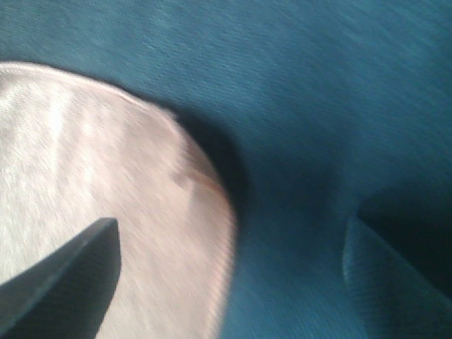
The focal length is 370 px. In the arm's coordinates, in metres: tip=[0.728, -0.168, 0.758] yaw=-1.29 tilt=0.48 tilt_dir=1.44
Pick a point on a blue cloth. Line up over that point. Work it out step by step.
Blue cloth: at (323, 92)
Spot straight below the gripper: (250, 226)
Error right in the image ≈ 0.023 m
Error up in the image ≈ 0.048 m
Image right, in the arm's axes = (cos(yaw), sin(yaw)) = (cos(-1.29), sin(-1.29)) = (0.277, -0.961)
Image up, in the arm's axes = (-sin(yaw), cos(yaw)) = (0.961, 0.277)
Move = error right * image right + error up * image up = 0.023 * (0.277, -0.961) + 0.048 * (0.961, 0.277) = (0.052, -0.009) m
Goal = tip + move = (0.728, -0.168) + (0.052, -0.009) = (0.780, -0.177) m
Distance to move = sqrt(0.052^2 + (-0.009)^2) = 0.053 m
Already lined up (within 0.02 m)? 0.053 >= 0.02, so no
